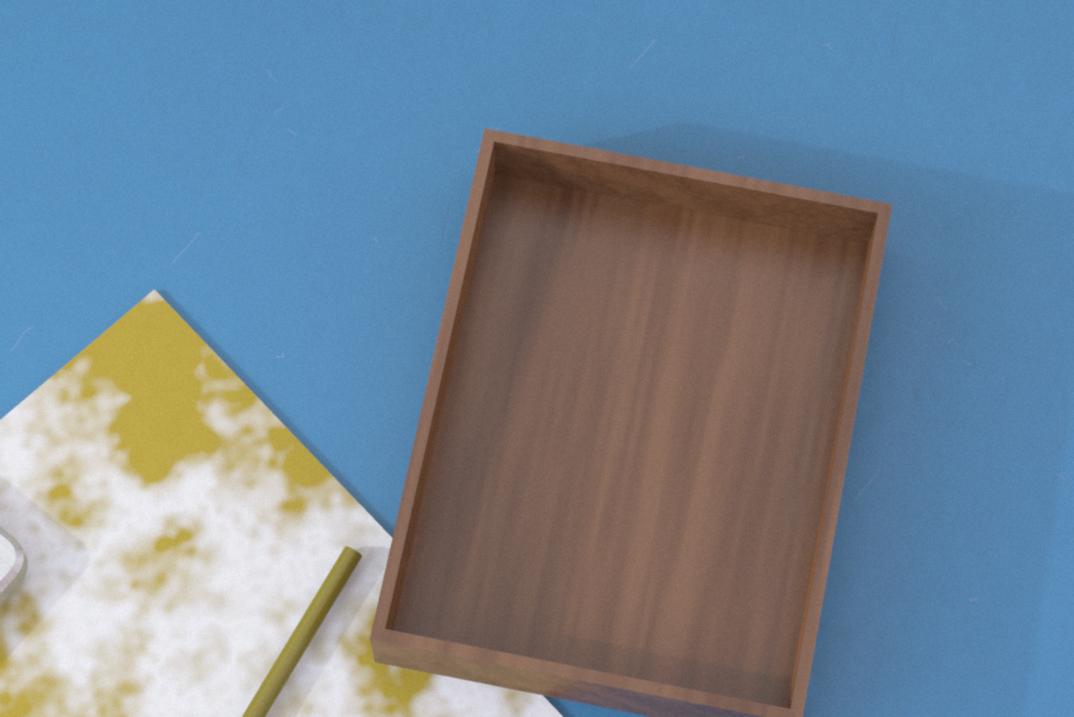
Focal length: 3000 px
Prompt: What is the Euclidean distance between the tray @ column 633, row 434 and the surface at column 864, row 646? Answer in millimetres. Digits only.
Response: 93

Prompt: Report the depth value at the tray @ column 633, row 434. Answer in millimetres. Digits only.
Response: 900

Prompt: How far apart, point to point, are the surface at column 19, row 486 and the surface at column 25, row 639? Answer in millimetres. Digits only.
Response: 47

